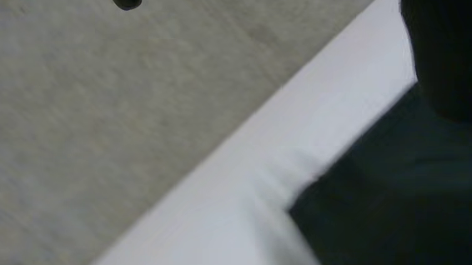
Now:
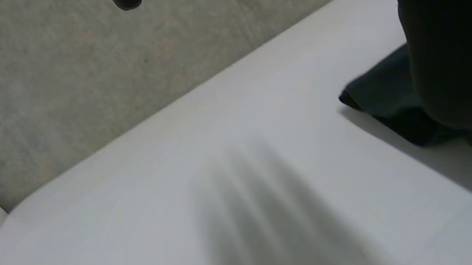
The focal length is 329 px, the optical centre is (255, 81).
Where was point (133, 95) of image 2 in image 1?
[155, 163]
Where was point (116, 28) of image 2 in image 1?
[126, 94]
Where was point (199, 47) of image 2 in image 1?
[219, 97]
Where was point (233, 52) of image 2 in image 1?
[257, 95]
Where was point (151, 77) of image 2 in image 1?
[172, 140]
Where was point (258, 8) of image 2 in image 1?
[276, 42]
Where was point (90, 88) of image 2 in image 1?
[108, 165]
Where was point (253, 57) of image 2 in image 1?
[280, 98]
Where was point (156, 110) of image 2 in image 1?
[183, 175]
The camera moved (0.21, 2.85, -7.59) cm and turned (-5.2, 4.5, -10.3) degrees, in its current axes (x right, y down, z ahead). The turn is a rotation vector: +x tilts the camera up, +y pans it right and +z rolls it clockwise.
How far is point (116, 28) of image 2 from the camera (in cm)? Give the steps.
In image 1: (126, 94)
Lens distortion: small
Without the rotation = (126, 94) rotated by (5.2, -4.5, 10.3) degrees = (97, 38)
Disparity in x = 97 - 116 = -19 px
Pixels from centre = 97 - 255 = -158 px
Depth = (focal length × move right - pixels from centre × move ahead) / disparity = (329 × 0.21 - (-158) × (-7.59)) / (-19) = (69.09 - 1199.22) / (-19) = -1130.13 / (-19) = 59.5 cm
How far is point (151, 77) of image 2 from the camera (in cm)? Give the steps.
In image 1: (172, 140)
Lens distortion: small
Without the rotation = (172, 140) rotated by (5.2, -4.5, 10.3) degrees = (138, 93)
Disparity in y = 93 - 77 = 16 px
Pixels from centre = 93 - 81 = 12 px
Depth = (focal length × move down - pixels from centre × move ahead) / disparity = (329 × 2.85 - 12 × (-7.59)) / 16 = (937.65 - (-91.08)) / 16 = 1028.73 / 16 = 64.3 cm
